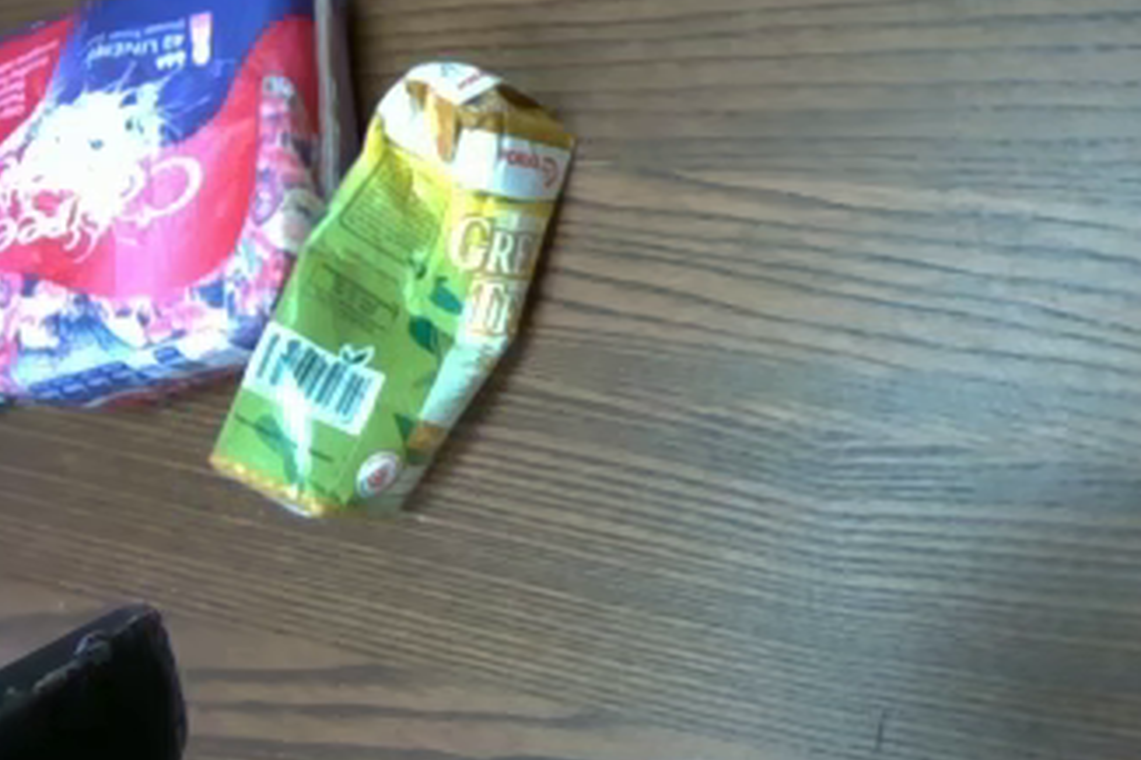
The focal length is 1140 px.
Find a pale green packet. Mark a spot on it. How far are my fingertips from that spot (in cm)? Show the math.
Where the fingertips would meet: at (718, 670), depth ≈ 9.5 cm
Pale green packet: at (386, 341), depth ≈ 32.8 cm
Ahead = object depth - fingertip depth = 32.8 - 9.5 = 23.3 cm
Right of the fingertips ≈ -9.6 cm
Down from the fingertips ≈ -0.9 cm
Total distance = √(ahead² + right² + down²) = √(23.3² + (-9.6)² + (-0.9)²) = 25.2 cm
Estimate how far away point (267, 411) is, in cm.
31.4
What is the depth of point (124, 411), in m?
0.40
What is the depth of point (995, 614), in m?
0.31
